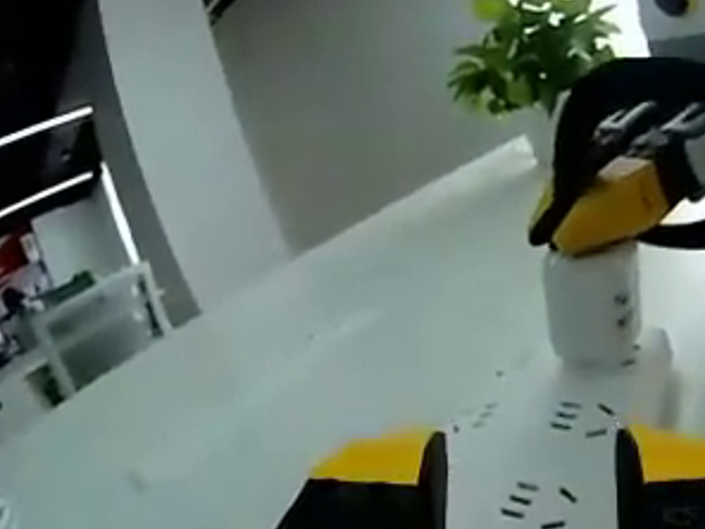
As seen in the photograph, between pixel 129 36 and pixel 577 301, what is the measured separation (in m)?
3.255

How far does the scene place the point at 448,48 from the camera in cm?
245.2

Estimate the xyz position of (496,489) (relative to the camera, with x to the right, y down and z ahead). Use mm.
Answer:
(45, 81, 161)

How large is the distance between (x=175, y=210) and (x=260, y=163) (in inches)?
43.95

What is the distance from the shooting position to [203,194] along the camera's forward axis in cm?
310.8

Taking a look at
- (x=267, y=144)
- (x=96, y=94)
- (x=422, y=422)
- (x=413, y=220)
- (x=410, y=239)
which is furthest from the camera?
(x=267, y=144)

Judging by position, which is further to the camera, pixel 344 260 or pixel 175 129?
pixel 175 129

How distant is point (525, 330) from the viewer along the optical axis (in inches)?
13.13

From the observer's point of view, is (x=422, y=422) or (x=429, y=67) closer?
(x=422, y=422)

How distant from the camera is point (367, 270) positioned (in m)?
0.708

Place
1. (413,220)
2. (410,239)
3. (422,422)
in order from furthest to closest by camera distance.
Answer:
1. (413,220)
2. (410,239)
3. (422,422)

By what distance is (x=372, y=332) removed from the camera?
46.9 cm

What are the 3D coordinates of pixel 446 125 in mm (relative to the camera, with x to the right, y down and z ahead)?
(504, -765, 2663)

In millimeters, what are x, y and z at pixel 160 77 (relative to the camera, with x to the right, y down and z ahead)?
(-1285, -1085, 2881)

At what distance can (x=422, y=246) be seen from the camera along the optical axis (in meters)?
0.701

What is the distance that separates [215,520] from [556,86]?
84.3 cm

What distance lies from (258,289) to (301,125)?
8.810 feet

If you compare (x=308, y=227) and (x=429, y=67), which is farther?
(x=308, y=227)

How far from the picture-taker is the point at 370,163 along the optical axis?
3159 mm

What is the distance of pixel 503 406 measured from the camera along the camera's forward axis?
0.205 m

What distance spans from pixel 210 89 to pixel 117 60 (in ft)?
2.263

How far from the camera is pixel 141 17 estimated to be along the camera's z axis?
2747mm

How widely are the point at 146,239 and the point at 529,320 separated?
319.1 cm
